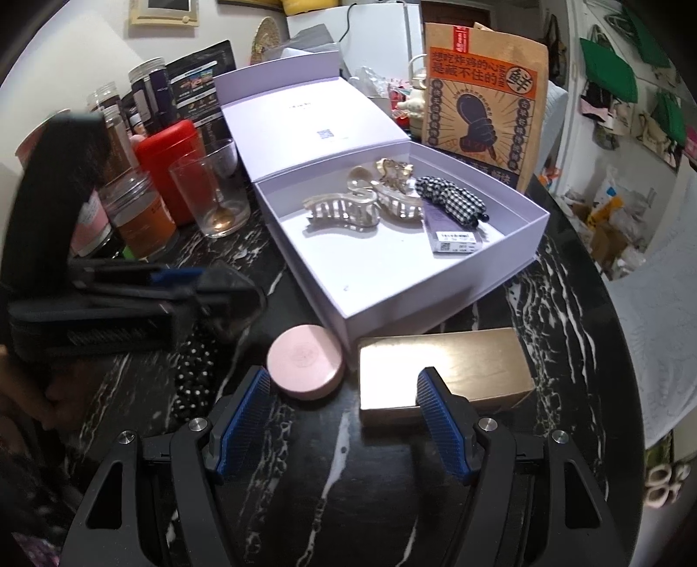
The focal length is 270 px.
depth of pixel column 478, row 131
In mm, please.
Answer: 257 mm
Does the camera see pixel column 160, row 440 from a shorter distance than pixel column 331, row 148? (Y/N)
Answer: Y
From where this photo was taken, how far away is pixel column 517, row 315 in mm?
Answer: 192 mm
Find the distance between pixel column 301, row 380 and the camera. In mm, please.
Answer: 158 mm
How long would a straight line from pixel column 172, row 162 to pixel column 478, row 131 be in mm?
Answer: 405 mm
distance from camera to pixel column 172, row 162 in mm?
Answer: 279 mm
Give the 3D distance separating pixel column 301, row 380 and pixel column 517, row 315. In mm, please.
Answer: 180 mm
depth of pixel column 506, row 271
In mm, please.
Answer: 204 mm
